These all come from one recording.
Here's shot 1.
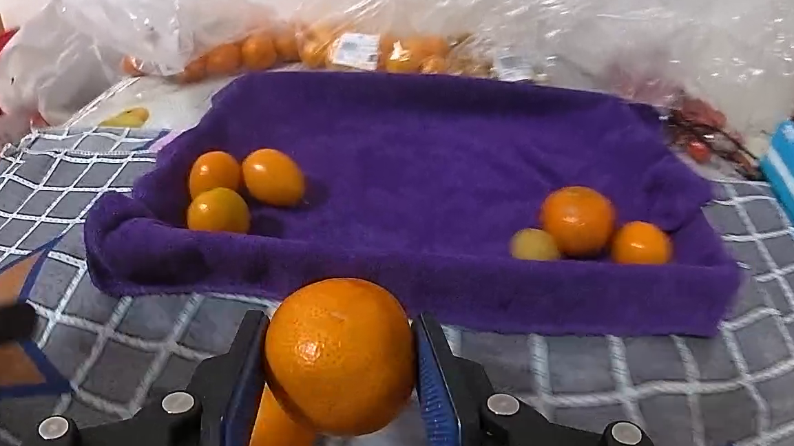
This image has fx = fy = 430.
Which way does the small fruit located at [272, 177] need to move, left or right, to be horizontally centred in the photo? right
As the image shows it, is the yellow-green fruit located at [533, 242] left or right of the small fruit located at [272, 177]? right
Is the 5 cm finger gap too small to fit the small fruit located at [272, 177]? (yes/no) no
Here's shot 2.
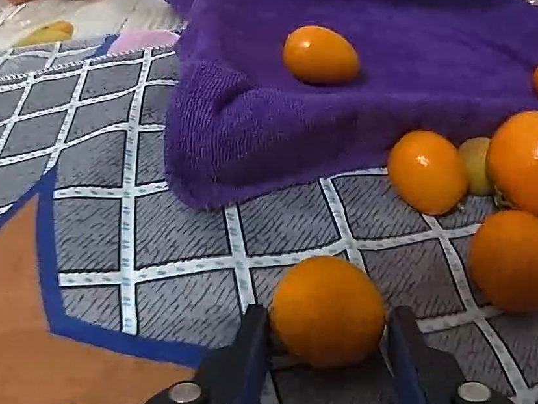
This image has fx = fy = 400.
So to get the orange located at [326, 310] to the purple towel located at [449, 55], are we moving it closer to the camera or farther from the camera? farther
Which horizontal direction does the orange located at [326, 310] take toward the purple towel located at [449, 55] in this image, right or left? right
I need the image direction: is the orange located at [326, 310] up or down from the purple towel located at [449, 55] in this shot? down
